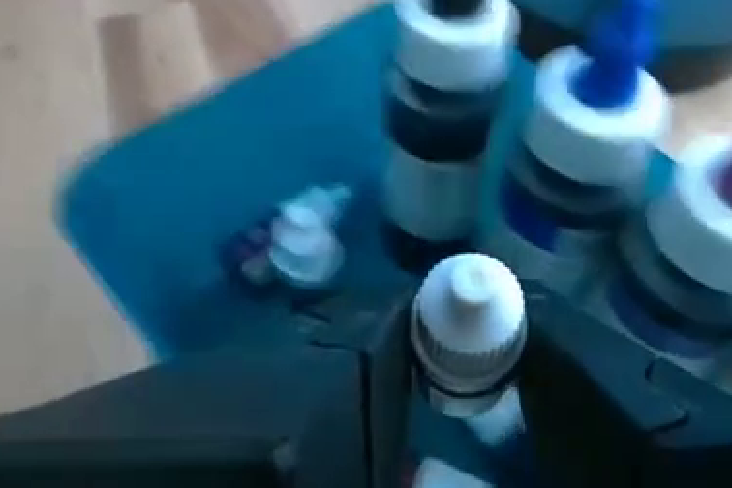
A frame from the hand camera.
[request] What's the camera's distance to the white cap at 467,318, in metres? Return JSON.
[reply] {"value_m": 0.085}
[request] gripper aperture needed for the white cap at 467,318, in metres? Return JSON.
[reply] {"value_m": 0.016}
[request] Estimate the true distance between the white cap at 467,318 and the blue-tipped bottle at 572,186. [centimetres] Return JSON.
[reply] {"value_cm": 5.9}
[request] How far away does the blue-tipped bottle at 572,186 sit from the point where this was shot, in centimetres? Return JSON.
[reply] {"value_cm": 13.4}
